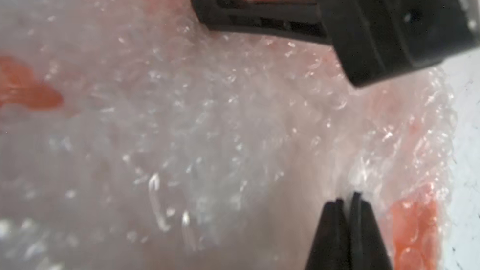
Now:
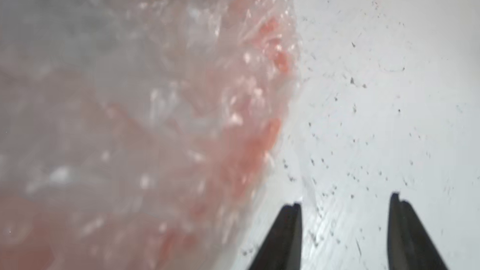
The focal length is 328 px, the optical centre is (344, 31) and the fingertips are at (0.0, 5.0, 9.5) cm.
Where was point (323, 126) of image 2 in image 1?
[467, 253]
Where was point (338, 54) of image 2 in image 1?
out of view
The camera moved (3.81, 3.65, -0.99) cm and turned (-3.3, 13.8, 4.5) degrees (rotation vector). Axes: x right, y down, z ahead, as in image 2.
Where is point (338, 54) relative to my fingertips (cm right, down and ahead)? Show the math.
Match in image 1: out of view, so can't triangulate
Estimated depth ~ 21.2 cm
Right of the camera = (x - centre x) * depth / focal length = (338 - 344) * 21.2 / 328 = -0.4 cm
Down from the camera = (y - centre y) * depth / focal length = (54 - 31) * 21.2 / 328 = 1.5 cm
Offset = (right, down, depth) - fingertips = (-0.4, 1.5, 21.2) - (0.0, 5.0, 9.5) = (-0.4, -3.5, 11.7) cm
Between the fingers? no
